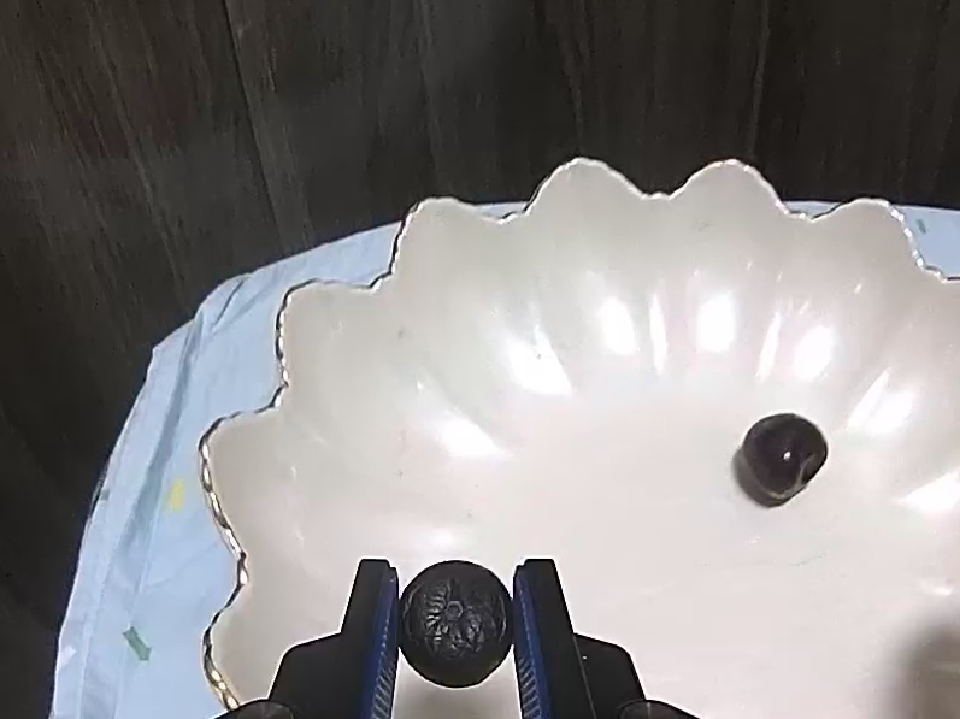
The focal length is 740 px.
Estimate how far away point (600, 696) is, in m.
0.08
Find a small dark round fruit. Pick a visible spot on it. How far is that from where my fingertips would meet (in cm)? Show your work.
Where the fingertips would meet: at (452, 586), depth ~ 13.1 cm
Small dark round fruit: at (452, 605), depth ~ 11.8 cm
Ahead = object depth - fingertip depth = 11.8 - 13.1 = -1.3 cm
Right of the fingertips ~ 0.0 cm
Down from the fingertips ~ 0.0 cm
Total distance = sqrt(ahead**2 + right**2 + down**2) = sqrt((-1.3)**2 + 0.0**2 + 0.0**2) = 1.3 cm
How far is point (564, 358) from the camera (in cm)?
27.4
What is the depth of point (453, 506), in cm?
24.1
